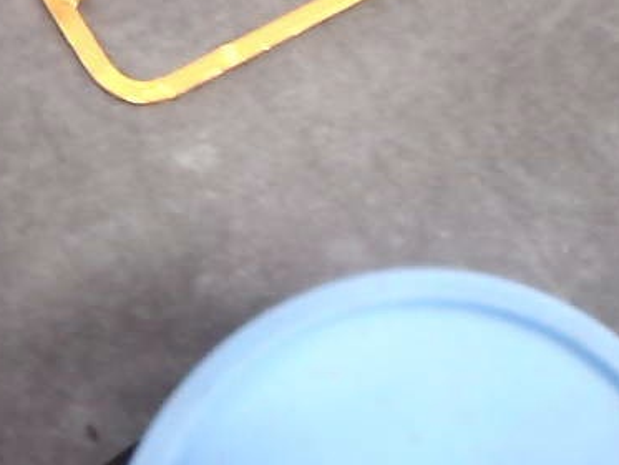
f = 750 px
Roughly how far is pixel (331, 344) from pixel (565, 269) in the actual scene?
12.8 cm
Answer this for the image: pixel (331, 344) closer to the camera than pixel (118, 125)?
yes
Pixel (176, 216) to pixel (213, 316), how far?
2.6 cm
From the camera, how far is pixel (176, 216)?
18.6 cm
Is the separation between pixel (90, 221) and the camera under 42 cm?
yes
